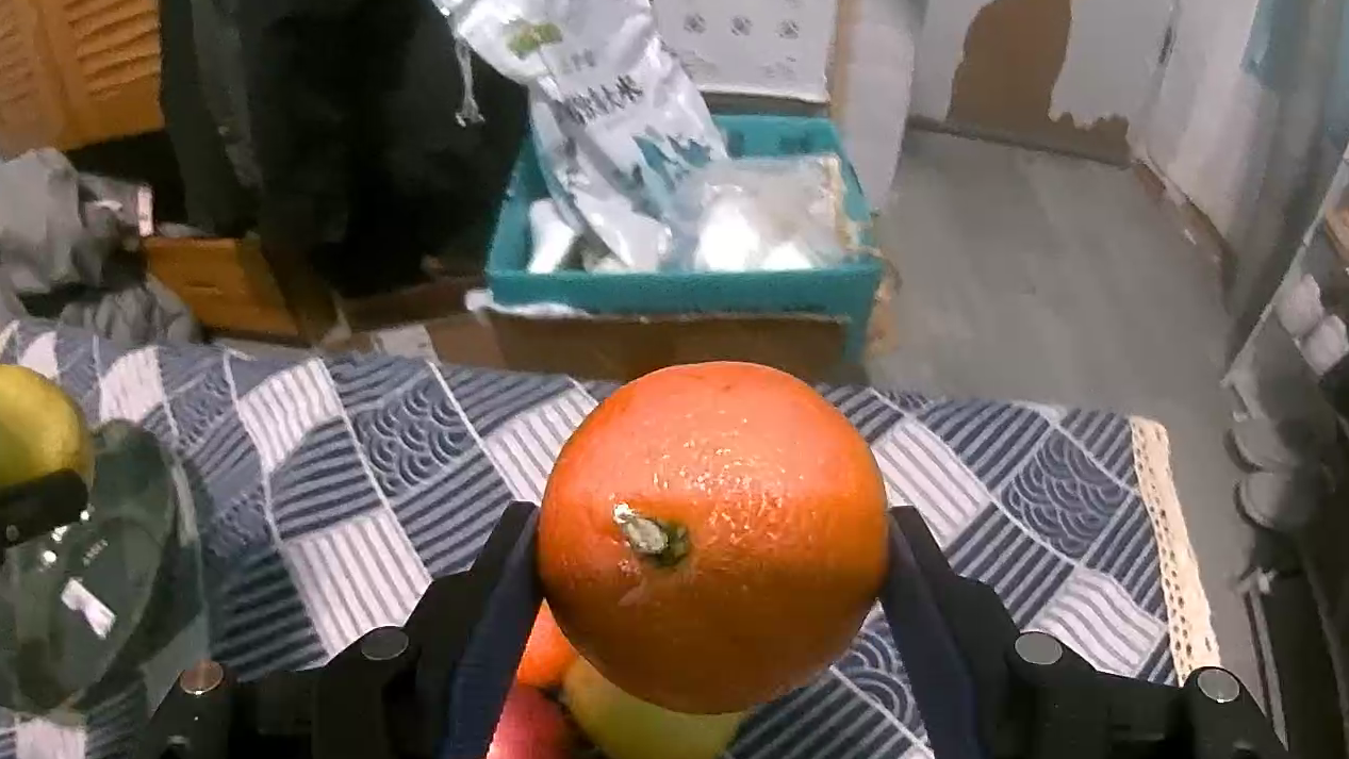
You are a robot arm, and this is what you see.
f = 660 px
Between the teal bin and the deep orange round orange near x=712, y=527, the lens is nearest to the deep orange round orange.
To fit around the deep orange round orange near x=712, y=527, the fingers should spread 2 in.
